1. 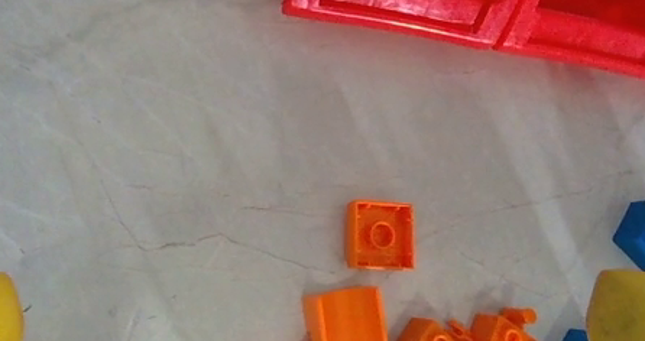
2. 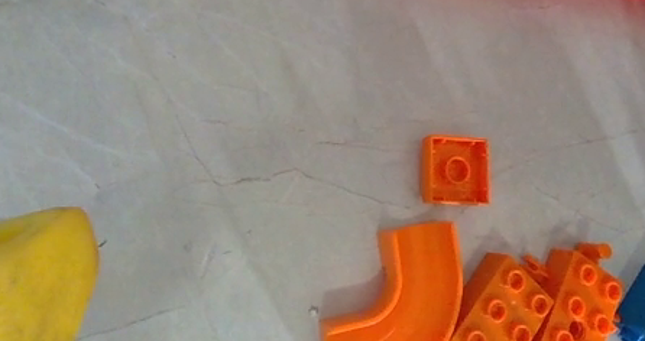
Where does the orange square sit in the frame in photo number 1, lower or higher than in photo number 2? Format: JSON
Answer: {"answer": "lower"}
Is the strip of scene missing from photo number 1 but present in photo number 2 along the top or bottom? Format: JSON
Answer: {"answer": "bottom"}
